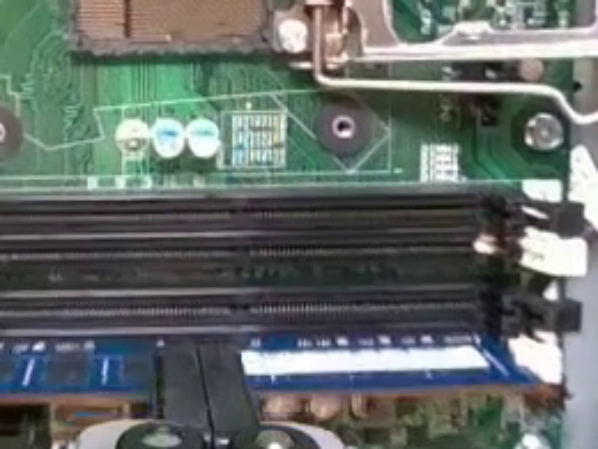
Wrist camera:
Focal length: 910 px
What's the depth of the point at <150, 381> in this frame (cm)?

Maybe 17.9 centimetres.

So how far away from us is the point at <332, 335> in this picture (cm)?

Estimated at 19.8 centimetres.

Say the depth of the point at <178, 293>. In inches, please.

7.7 inches or so.

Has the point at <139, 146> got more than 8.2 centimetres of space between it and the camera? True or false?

True

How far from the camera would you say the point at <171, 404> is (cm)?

Depth: 14.4 centimetres.

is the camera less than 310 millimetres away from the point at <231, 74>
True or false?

True

